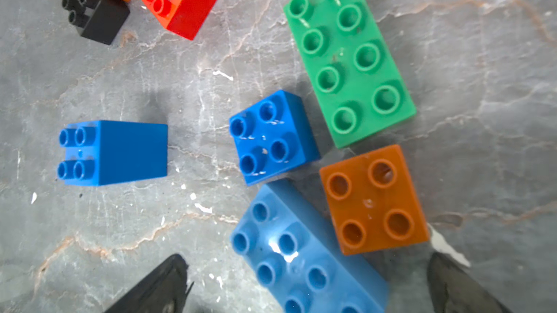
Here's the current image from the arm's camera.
1. Planning a pinch grasp on the orange square brick at x=379, y=219: how wide is it?
Options: 5.1 cm | 1.9 cm | 3.1 cm | 8.4 cm
3.1 cm
2. Could you figure out which of the orange square brick at x=379, y=219 and the small blue square brick at x=269, y=129 is farther away?
Options: the orange square brick | the small blue square brick
the small blue square brick
3. Give the 3D distance separating the small blue square brick at x=269, y=129 and the orange square brick at x=379, y=219.
Options: 10.2 cm | 5.7 cm | 3.1 cm
5.7 cm
